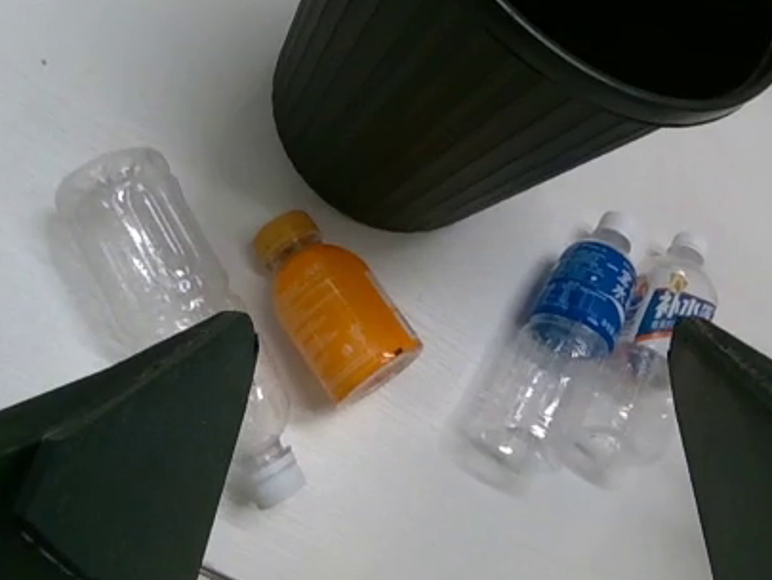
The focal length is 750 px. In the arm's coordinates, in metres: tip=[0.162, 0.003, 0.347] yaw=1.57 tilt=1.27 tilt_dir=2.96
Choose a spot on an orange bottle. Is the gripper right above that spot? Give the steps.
Orange bottle: pixel (340, 319)
Going straight down, the gripper lands at: (172, 443)
Offset right in the image ≈ 0.072 m
Offset up in the image ≈ 0.068 m
Image right, in the arm's axes = (cos(yaw), sin(yaw)) = (cos(1.57), sin(1.57)) = (0.001, 1.000)
Image up, in the arm's axes = (-sin(yaw), cos(yaw)) = (-1.000, 0.001)
Move = offset right · image right + offset up · image up = 0.072 · (0.001, 1.000) + 0.068 · (-1.000, 0.001) = (-0.068, 0.072) m
New position = tip + move = (0.162, 0.003) + (-0.068, 0.072) = (0.094, 0.075) m
Distance to move = √((-0.068)² + 0.072²) = 0.099 m
Lined up (within 0.02 m)? 0.099 ≥ 0.02, so no
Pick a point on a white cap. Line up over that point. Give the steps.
White cap: pixel (281, 476)
Going straight down, the gripper lands at: (172, 443)
Offset right in the image ≈ 0.052 m
Offset up in the image ≈ -0.018 m
Image right, in the arm's axes = (cos(yaw), sin(yaw)) = (cos(1.57), sin(1.57)) = (0.001, 1.000)
Image up, in the arm's axes = (-sin(yaw), cos(yaw)) = (-1.000, 0.001)
Move = offset right · image right + offset up · image up = 0.052 · (0.001, 1.000) + (-0.018) · (-1.000, 0.001) = (0.018, 0.052) m
New position = tip + move = (0.162, 0.003) + (0.018, 0.052) = (0.180, 0.055) m
Distance to move = √(0.018² + 0.052²) = 0.055 m
Lined up to begin with (within 0.02 m)? 0.055 ≥ 0.02, so no
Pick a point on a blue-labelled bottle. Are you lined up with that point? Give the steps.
Blue-labelled bottle: pixel (565, 342)
Going straight down, the gripper lands at: (172, 443)
Offset right in the image ≈ 0.247 m
Offset up in the image ≈ 0.079 m
Image right, in the arm's axes = (cos(yaw), sin(yaw)) = (cos(1.57), sin(1.57)) = (0.001, 1.000)
Image up, in the arm's axes = (-sin(yaw), cos(yaw)) = (-1.000, 0.001)
Move = offset right · image right + offset up · image up = 0.247 · (0.001, 1.000) + 0.079 · (-1.000, 0.001) = (-0.079, 0.247) m
New position = tip + move = (0.162, 0.003) + (-0.079, 0.247) = (0.083, 0.250) m
Distance to move = √((-0.079)² + 0.247²) = 0.259 m
Lined up (within 0.02 m)? 0.259 ≥ 0.02, so no
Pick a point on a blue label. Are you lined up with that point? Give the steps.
Blue label: pixel (586, 290)
Going straight down, the gripper lands at: (172, 443)
Offset right in the image ≈ 0.257 m
Offset up in the image ≈ 0.115 m
Image right, in the arm's axes = (cos(yaw), sin(yaw)) = (cos(1.57), sin(1.57)) = (0.001, 1.000)
Image up, in the arm's axes = (-sin(yaw), cos(yaw)) = (-1.000, 0.001)
Move = offset right · image right + offset up · image up = 0.257 · (0.001, 1.000) + 0.115 · (-1.000, 0.001) = (-0.115, 0.257) m
New position = tip + move = (0.162, 0.003) + (-0.115, 0.257) = (0.047, 0.260) m
Distance to move = √((-0.115)² + 0.257²) = 0.282 m
Lined up (within 0.02 m)? 0.282 ≥ 0.02, so no
